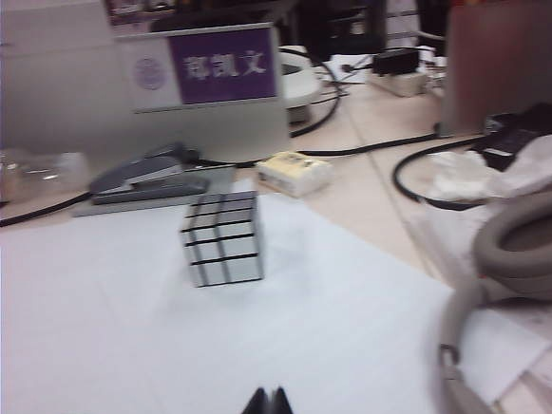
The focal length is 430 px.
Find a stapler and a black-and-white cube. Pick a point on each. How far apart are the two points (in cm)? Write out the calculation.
Stapler: pixel (143, 177), depth: about 50.7 cm
Black-and-white cube: pixel (223, 240), depth: about 34.4 cm
Offset in the image plane: about 14.3 cm
Depth offset = 50.7 - 34.4 = 16.3 cm
Total distance = sqrt(offset in the image plane^2 + depth offset^2) = sqrt(14.3^2 + 16.3^2) = 21.7 cm
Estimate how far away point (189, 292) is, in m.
0.362
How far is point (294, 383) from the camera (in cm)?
27.3
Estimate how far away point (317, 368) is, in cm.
28.1
